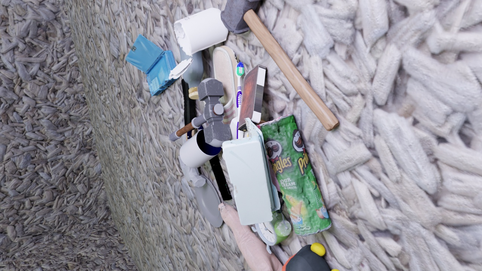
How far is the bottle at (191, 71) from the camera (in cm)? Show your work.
Edge pixels: (180, 47), (198, 99)
Physical span: about 13.7 cm
Span in the image = sqrt((198 - 180)^2 + (99 - 47)^2) = 55 px
Focal length: about 350 px
Depth = focal length * physical span / span in the image = 350 * 13.7 / 55 = 87.2 cm
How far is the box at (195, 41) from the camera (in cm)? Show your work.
Edge pixels: (168, 78), (228, 31)
Physical span: about 16.6 cm
Span in the image = sqrt((228 - 168)^2 + (78 - 31)^2) = 76 px
Depth = focal length * physical span / span in the image = 350 * 16.6 / 76 = 76.4 cm
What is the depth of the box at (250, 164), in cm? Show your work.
Edge pixels: (245, 118), (271, 220)
Physical span: about 20.0 cm
Span in the image = sqrt((271 - 245)^2 + (220 - 118)^2) = 105 px
Depth = focal length * physical span / span in the image = 350 * 20.0 / 105 = 66.7 cm
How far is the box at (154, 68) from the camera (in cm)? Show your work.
Edge pixels: (136, 38), (170, 85)
Physical span: about 18.7 cm
Span in the image = sqrt((170 - 136)^2 + (85 - 38)^2) = 58 px
Depth = focal length * physical span / span in the image = 350 * 18.7 / 58 = 112.8 cm
